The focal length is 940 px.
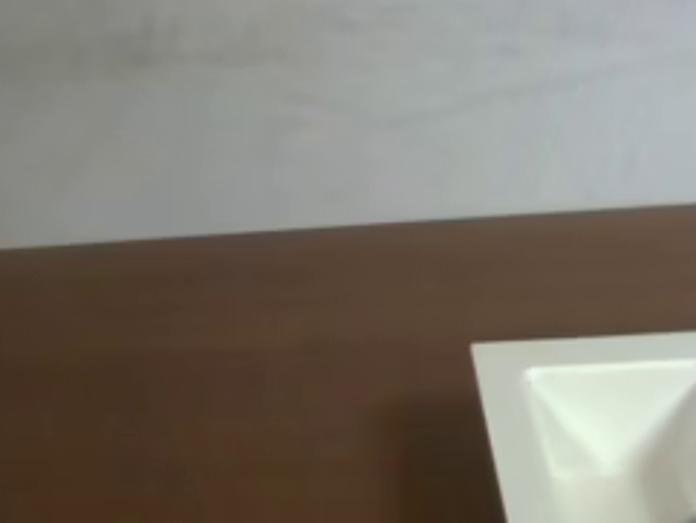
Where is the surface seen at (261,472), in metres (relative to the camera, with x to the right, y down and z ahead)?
(-0.037, 0.091, 0.395)

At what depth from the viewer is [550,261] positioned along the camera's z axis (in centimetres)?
55.4

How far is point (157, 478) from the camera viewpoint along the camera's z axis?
1.297ft

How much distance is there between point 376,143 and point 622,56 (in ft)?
0.508

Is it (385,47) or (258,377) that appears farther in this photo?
(385,47)

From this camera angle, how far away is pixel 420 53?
58.3 centimetres

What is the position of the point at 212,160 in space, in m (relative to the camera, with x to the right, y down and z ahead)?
(-0.088, -0.064, 0.610)

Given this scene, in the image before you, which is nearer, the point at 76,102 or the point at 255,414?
the point at 255,414

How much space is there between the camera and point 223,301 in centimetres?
53.9

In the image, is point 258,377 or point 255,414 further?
point 258,377

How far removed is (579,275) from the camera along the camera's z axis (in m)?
0.535

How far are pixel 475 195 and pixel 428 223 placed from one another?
0.035m

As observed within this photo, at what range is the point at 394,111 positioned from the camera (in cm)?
59.7

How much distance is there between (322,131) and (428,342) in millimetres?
182

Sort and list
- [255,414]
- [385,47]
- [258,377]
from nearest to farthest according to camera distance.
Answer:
[255,414], [258,377], [385,47]

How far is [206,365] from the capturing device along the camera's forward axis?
476 mm

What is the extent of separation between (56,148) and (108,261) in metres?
0.081

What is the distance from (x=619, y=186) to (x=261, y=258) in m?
0.232

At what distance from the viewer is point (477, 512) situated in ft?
1.184

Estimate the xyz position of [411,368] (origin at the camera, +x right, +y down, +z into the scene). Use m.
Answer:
(0.031, 0.053, 0.462)

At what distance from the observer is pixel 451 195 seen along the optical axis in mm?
617

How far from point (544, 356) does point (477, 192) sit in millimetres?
256

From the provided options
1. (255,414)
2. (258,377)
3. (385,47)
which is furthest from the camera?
(385,47)
